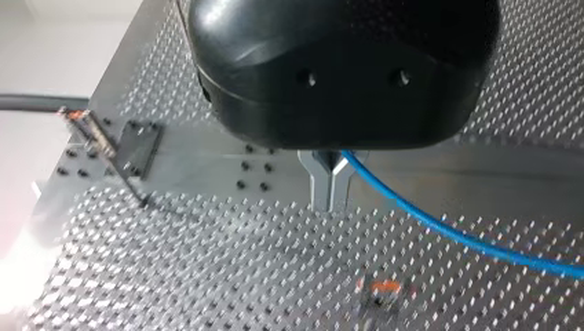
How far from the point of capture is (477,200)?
1.662 feet

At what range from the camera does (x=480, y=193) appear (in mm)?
512

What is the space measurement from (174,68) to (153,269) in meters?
0.34

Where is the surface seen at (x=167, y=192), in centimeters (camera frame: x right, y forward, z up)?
(-16.3, 53.5, -2.2)

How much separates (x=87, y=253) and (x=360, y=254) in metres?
0.32

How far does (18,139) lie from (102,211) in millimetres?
232

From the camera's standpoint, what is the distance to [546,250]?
469mm

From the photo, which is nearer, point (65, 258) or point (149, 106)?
point (65, 258)

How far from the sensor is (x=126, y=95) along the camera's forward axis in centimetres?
63.7

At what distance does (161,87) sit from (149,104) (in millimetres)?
36

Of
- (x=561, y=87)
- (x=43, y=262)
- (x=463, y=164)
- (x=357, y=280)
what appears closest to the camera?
(x=357, y=280)

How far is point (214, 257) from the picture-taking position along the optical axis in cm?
48.0

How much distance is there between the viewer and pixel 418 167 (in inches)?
21.18

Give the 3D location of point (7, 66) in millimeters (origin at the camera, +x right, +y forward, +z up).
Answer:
(-1001, 1456, 375)

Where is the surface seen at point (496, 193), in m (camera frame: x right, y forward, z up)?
(0.244, 0.511, -0.023)

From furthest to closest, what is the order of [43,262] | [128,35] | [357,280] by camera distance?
[128,35] → [43,262] → [357,280]

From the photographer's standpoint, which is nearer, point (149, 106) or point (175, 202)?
point (175, 202)

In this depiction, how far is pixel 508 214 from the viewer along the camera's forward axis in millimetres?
494

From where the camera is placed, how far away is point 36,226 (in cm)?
51.4

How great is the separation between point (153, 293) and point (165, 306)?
0.02 m

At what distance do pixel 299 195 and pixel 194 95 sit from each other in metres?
0.24

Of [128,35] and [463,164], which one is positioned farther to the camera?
[128,35]

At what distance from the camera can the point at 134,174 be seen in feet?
1.80
